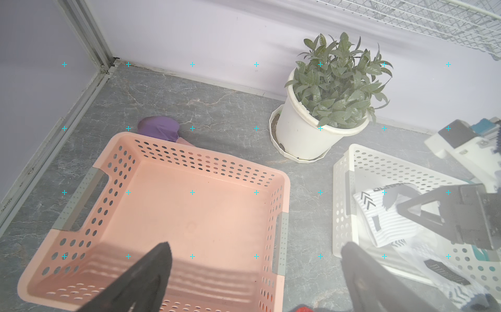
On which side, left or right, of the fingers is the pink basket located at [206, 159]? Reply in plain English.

Left for the pink basket located at [206, 159].

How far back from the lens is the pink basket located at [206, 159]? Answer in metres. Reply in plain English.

It's 0.317 m away.

